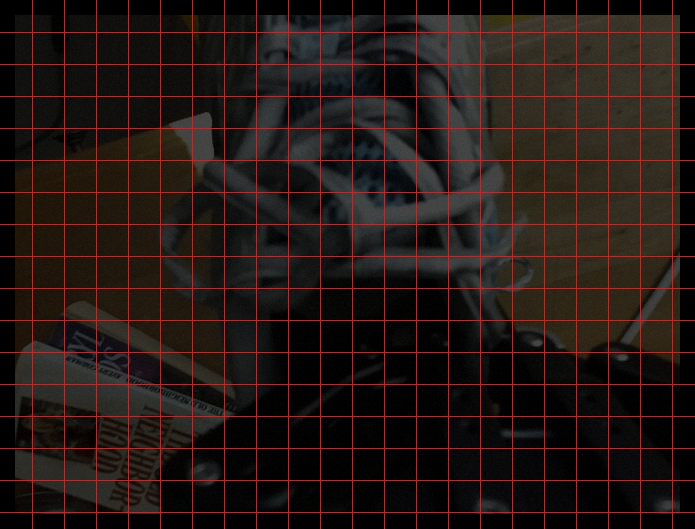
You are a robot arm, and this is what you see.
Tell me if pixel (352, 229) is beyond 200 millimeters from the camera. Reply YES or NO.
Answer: NO
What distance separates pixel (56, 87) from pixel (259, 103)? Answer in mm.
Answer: Close to 1156 millimeters.
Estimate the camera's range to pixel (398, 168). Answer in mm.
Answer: That's 106 millimeters.
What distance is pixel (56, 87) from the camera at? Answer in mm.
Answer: Depth: 1064 millimeters.
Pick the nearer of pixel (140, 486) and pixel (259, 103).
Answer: It's pixel (259, 103).
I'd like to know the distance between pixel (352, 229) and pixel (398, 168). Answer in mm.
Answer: Somewhere around 19 millimeters.
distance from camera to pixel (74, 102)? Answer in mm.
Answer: Approximately 1072 millimeters.
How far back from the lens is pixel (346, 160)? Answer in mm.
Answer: The depth is 108 millimeters.
